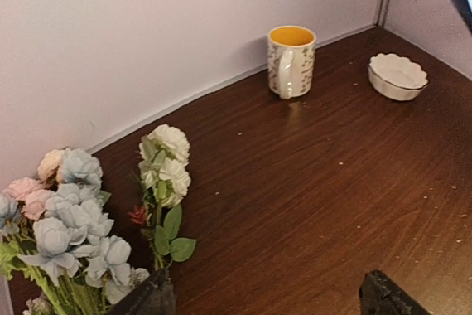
The camera's distance to the flowers @ [76, 218] comes out to 23 cm.
The left/right gap between the gripper fingers and the flowers @ [76, 218] measures 19 cm left.
